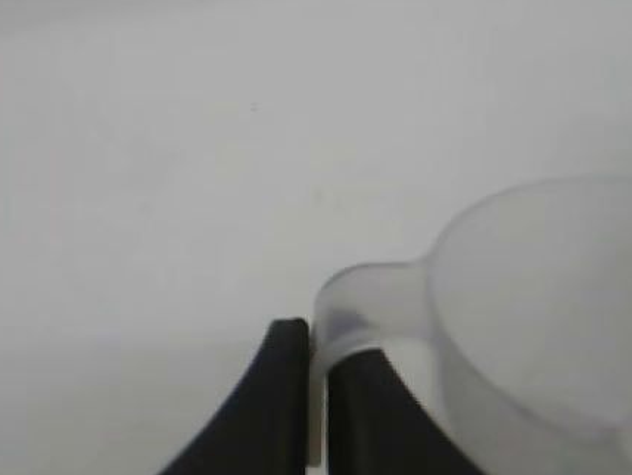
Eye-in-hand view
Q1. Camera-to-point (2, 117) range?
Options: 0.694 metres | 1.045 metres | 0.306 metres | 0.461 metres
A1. 0.306 metres

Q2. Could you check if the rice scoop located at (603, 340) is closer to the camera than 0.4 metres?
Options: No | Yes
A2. Yes

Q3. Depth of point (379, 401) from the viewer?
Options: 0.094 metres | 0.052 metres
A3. 0.094 metres

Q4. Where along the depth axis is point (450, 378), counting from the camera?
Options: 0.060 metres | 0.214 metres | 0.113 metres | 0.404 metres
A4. 0.214 metres

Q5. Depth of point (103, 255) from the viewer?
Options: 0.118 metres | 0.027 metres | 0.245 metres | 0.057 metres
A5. 0.245 metres

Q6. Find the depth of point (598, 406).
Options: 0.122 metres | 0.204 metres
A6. 0.204 metres

